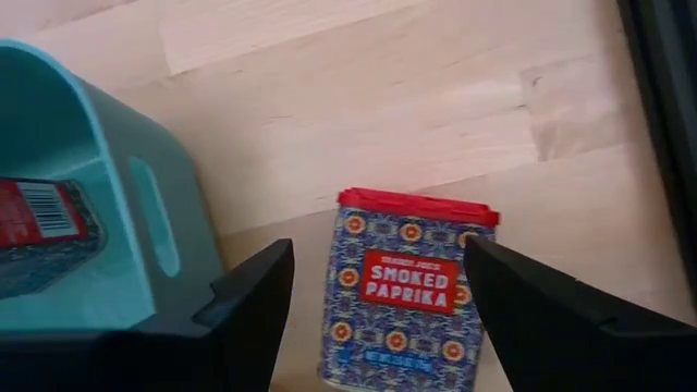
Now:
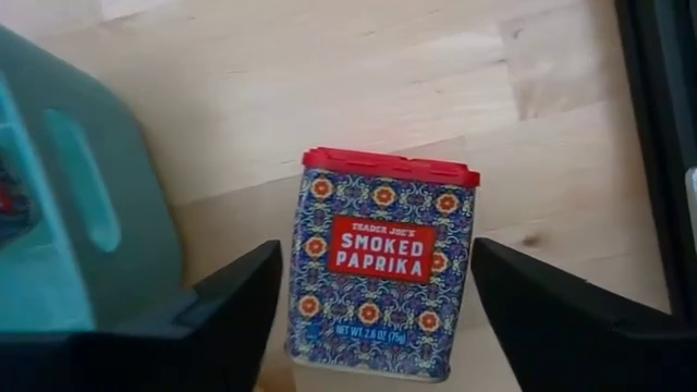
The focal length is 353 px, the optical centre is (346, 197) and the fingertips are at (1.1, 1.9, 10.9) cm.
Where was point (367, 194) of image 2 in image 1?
[395, 231]
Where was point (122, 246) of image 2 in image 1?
[180, 271]
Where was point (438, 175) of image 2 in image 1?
[460, 215]
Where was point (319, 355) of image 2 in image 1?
[350, 379]
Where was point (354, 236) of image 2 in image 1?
[383, 269]
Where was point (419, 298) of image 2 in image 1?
[444, 328]
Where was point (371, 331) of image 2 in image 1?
[399, 358]
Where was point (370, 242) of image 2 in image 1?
[398, 274]
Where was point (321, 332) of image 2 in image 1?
[352, 357]
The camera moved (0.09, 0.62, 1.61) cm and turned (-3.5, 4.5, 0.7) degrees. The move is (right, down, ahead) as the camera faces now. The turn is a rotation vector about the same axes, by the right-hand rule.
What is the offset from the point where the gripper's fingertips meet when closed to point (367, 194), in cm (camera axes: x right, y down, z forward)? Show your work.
Same point in image 1: (395, 231)
Lens distortion: small
With the camera's turn undone = (395, 231) rotated by (3.5, -4.5, -0.7) degrees = (367, 209)
Parallax in y = 209 - 194 = 15 px
Pixels from centre = 209 - 197 = 12 px
Depth = (focal length * move down - pixels from centre * move ahead) / parallax = (353 * 0.62 - 12 * 1.61) / 15 = (218.86 - 19.32) / 15 = 199.54 / 15 = 13.3 cm
Right of the camera = (x - centre x) * depth / focal length = (367 - 346) * 13.3 / 353 = 0.8 cm
Down from the camera = (y - centre y) * depth / focal length = (194 - 197) * 13.3 / 353 = -0.1 cm
Offset = (right, down, depth) - fingertips = (0.8, -0.1, 13.3) - (1.1, 1.9, 10.9) = (-0.3, -2.0, 2.4) cm
Between the fingers? no
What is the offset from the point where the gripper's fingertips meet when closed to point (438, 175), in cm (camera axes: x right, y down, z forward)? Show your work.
Same point in image 1: (460, 215)
Lens distortion: small
With the camera's turn undone = (460, 215) rotated by (3.5, -4.5, -0.7) degrees = (430, 192)
Parallax in y = 192 - 175 = 17 px
Pixels from centre = 192 - 197 = -5 px
Depth = (focal length * move down - pixels from centre * move ahead) / parallax = (353 * 0.62 - (-5) * 1.61) / 17 = (218.86 - (-8.05)) / 17 = 226.91 / 17 = 13.3 cm
Right of the camera = (x - centre x) * depth / focal length = (438 - 346) * 13.3 / 353 = 3.5 cm
Down from the camera = (y - centre y) * depth / focal length = (175 - 197) * 13.3 / 353 = -0.8 cm
Offset = (right, down, depth) - fingertips = (3.5, -0.8, 13.3) - (1.1, 1.9, 10.9) = (2.4, -2.7, 2.4) cm
Between the fingers? no
